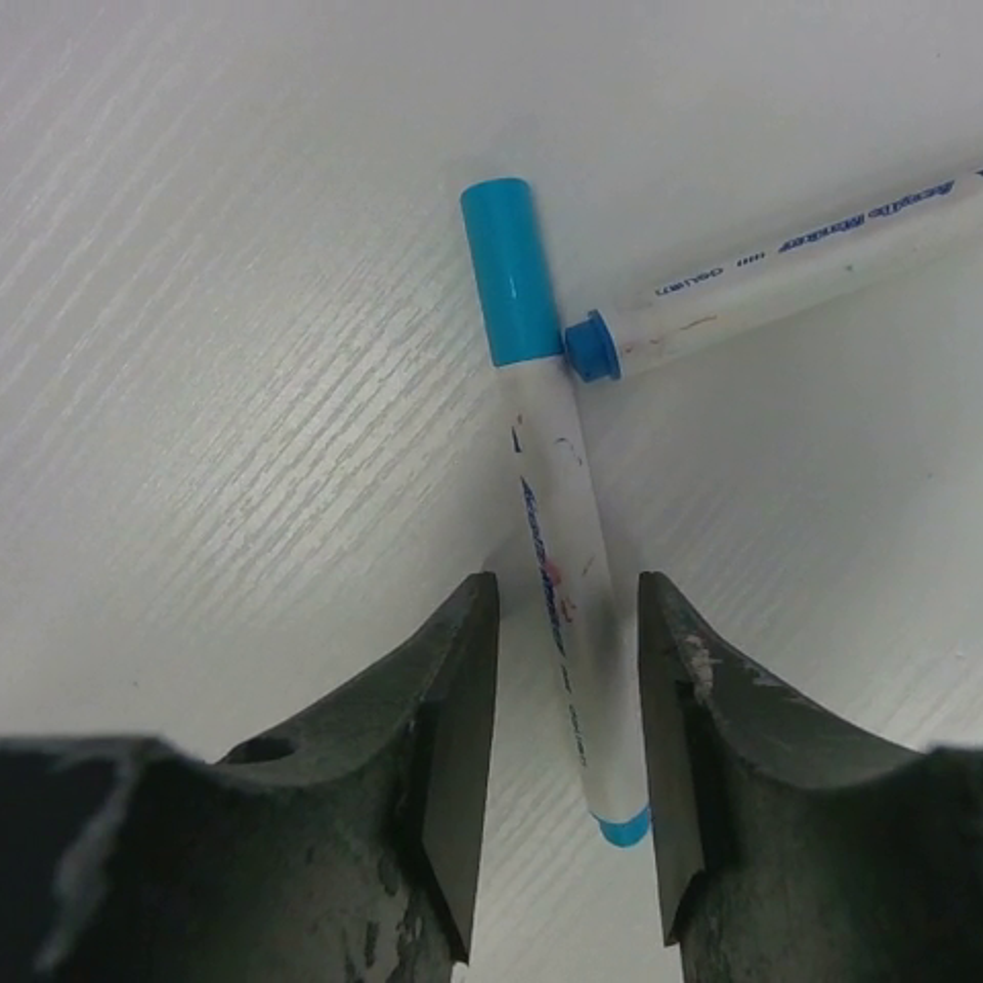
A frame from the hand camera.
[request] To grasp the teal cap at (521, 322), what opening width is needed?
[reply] 1.2 centimeters or so.
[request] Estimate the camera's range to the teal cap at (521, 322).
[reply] Somewhere near 13.4 centimeters.
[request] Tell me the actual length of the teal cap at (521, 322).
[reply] 2.9 centimeters, roughly.
